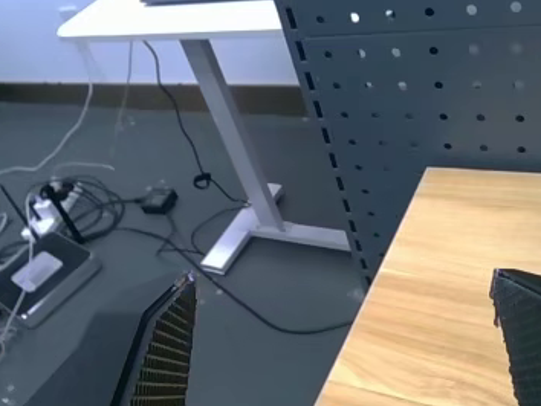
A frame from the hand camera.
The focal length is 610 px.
Has the spot at <335, 110> got more than 200 millimetres of space between it and the camera?
(A) No (B) Yes
=> B
Let me know the depth of the spot at <344, 196>.
(A) 514 millimetres (B) 1695 millimetres (C) 3076 millimetres (D) 934 millimetres
=> A
Depth of the spot at <340, 95> from the viewer?
(A) 886 millimetres (B) 444 millimetres
=> B
Measure the spot at <49, 272> to the spot at <211, 267>, straight line.
(A) 424 millimetres (B) 180 millimetres (C) 118 millimetres (D) 276 millimetres
=> A
